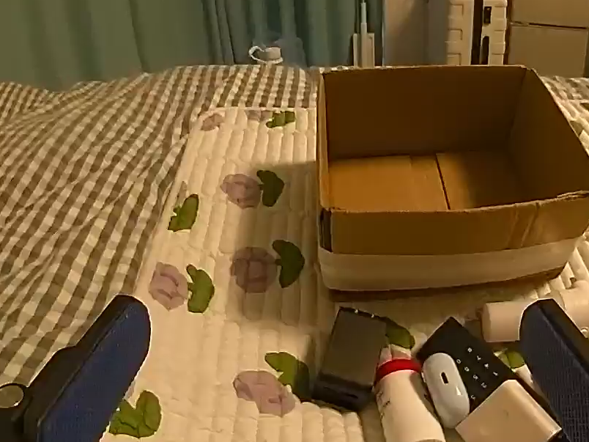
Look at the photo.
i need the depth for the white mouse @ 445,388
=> 0.26 metres.
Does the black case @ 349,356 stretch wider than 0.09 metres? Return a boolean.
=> False
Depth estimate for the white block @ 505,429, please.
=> 0.23 metres.
